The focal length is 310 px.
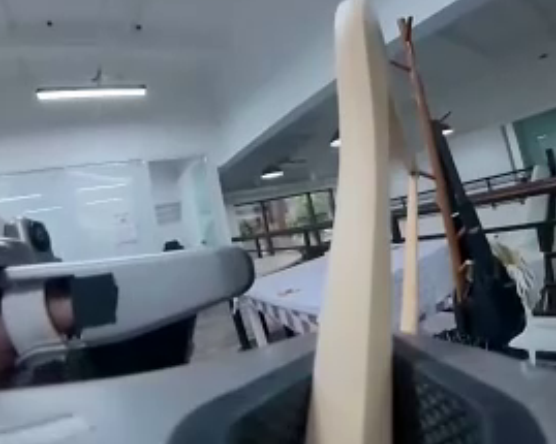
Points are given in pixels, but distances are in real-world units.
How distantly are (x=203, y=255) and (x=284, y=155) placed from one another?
6.575m

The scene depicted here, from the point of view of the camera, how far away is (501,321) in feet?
2.482

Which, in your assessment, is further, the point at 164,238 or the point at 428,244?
the point at 164,238

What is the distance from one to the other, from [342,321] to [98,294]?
8.9 centimetres

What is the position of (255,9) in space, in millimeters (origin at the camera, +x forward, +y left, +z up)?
(3279, 396, 2496)

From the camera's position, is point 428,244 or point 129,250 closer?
point 428,244

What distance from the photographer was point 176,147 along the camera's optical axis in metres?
4.727

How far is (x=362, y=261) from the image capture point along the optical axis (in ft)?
0.274

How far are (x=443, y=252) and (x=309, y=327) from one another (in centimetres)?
81.4

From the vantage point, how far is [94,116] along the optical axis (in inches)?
163.47

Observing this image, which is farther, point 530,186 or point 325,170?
point 325,170

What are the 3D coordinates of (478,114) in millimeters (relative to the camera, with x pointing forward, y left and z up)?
(5080, -3939, 2132)

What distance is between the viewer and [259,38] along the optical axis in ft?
11.181

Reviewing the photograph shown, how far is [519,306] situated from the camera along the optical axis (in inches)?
28.91

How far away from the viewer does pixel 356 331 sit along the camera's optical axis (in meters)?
0.078

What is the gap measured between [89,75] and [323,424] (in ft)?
16.967

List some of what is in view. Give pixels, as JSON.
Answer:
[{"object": "hanger", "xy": [358, 259]}]

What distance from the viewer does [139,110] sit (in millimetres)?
4440
